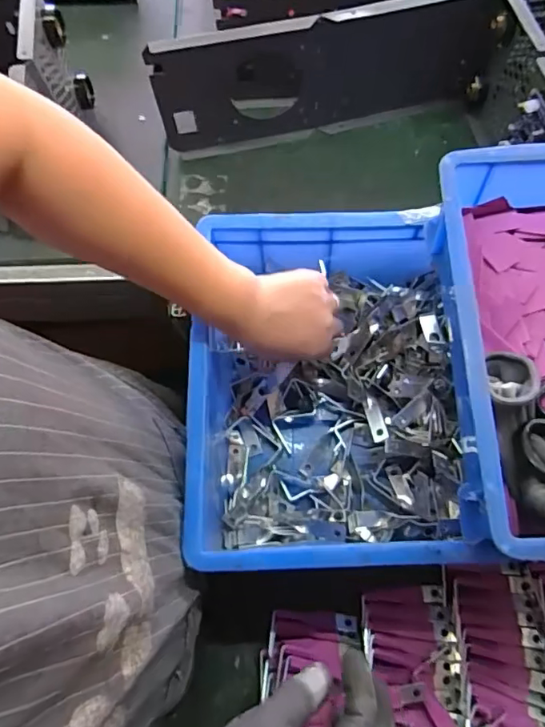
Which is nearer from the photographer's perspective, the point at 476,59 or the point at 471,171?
the point at 471,171

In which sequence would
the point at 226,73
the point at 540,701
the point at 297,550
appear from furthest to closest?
the point at 226,73
the point at 540,701
the point at 297,550

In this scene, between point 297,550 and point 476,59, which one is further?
point 476,59

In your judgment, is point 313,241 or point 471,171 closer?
point 471,171

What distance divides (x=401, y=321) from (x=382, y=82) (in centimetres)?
32.8

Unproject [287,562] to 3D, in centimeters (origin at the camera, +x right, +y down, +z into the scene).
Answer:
(1.1, 14.4, 37.6)

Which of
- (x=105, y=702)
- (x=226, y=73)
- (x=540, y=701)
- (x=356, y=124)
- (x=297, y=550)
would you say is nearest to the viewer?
(x=105, y=702)

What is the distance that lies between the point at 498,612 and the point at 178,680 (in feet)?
0.959

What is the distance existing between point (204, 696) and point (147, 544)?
223mm

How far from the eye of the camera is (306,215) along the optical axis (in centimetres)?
47.3

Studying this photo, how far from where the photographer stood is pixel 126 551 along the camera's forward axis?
305mm

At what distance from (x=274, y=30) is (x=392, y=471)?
465 mm

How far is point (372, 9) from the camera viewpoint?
541 millimetres

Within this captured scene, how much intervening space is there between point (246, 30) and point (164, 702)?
60.5 centimetres

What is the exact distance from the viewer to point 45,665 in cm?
21.3

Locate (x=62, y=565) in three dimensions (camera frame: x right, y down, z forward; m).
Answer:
(-0.098, 0.095, 0.248)

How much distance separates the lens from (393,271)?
534mm

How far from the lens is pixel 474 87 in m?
0.643

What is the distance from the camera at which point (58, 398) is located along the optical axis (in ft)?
0.864

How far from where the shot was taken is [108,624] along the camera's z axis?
254 millimetres

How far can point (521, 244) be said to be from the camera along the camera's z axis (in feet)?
1.377

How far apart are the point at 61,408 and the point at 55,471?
33 millimetres

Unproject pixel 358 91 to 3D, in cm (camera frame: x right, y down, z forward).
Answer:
(10.7, -33.8, 65.7)
